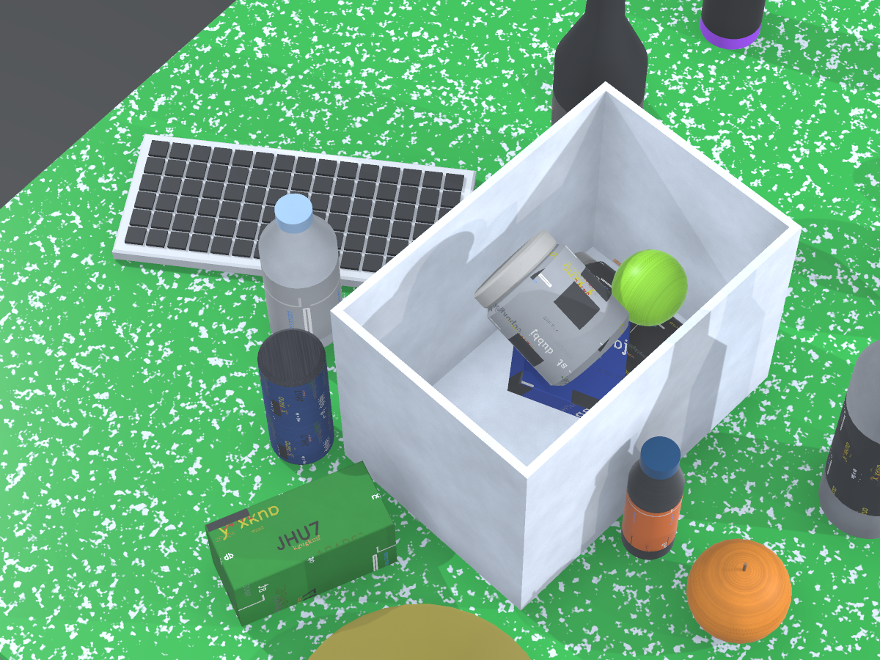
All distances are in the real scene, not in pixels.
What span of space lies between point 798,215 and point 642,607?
40.7 cm

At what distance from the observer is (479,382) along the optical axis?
179.2 cm

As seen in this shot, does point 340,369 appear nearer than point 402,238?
Yes

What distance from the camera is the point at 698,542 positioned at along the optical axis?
1.714 m

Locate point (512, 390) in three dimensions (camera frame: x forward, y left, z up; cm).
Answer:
(165.3, -5.6, -4.7)

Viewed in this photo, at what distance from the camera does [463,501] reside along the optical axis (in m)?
1.622

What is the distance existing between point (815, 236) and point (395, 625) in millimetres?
522

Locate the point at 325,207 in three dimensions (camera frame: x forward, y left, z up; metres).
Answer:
(1.872, 0.100, 0.108)

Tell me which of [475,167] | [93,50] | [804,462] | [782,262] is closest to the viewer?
[782,262]

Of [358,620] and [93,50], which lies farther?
[93,50]

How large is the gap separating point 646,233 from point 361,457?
301mm

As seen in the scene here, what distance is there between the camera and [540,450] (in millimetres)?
1757

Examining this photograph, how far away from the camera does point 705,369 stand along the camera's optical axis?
165.2 cm

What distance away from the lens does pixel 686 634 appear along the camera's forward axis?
1.672 m

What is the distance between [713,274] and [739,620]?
292 millimetres

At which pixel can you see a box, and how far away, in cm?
(302, 543), 164.3 cm

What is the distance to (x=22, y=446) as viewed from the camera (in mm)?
1768

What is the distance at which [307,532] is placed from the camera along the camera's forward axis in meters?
1.648
